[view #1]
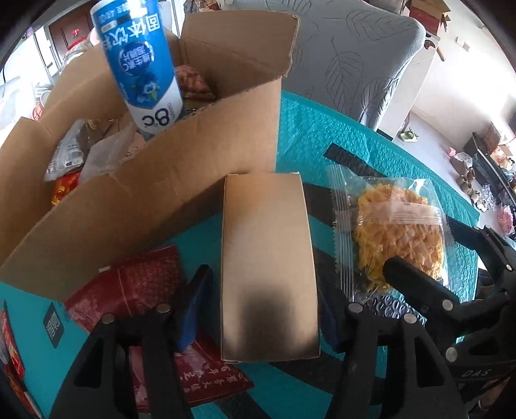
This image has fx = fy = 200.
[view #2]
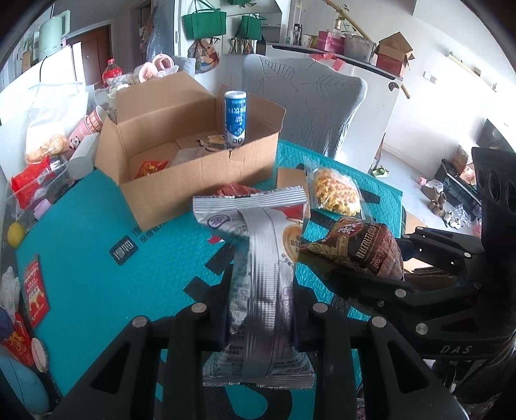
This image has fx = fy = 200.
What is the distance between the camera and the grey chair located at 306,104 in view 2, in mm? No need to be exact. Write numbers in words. five hundred thirty-five millimetres
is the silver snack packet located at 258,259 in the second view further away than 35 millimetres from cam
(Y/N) Y
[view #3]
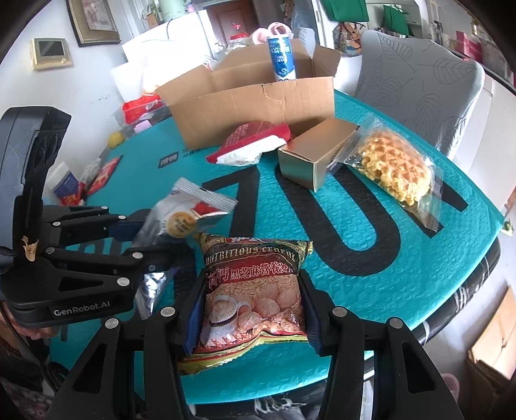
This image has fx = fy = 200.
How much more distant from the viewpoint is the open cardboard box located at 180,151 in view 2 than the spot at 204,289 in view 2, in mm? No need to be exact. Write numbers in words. one hundred five millimetres
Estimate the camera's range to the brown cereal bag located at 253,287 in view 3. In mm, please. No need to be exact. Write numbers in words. ninety millimetres
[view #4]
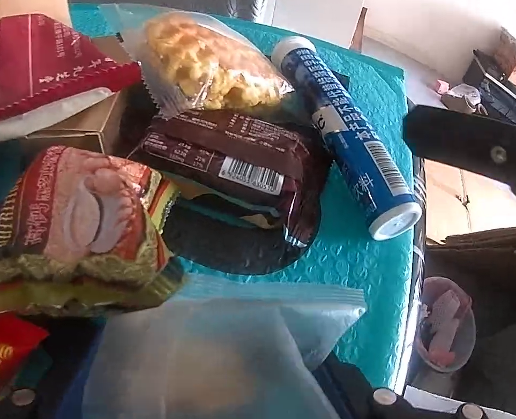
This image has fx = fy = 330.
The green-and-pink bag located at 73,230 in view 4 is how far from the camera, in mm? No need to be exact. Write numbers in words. eighty-four millimetres
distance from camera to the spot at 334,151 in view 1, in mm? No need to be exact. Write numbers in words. one hundred seventy-two millimetres
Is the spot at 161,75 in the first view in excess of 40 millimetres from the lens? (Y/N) Y
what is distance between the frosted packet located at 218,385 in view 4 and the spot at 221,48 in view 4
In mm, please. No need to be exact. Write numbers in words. one hundred fifty-seven millimetres
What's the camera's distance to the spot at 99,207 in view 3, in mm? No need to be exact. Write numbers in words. one hundred forty-one millimetres
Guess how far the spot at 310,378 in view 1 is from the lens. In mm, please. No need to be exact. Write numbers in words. ninety-two millimetres
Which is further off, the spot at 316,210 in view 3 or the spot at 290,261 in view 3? the spot at 316,210 in view 3
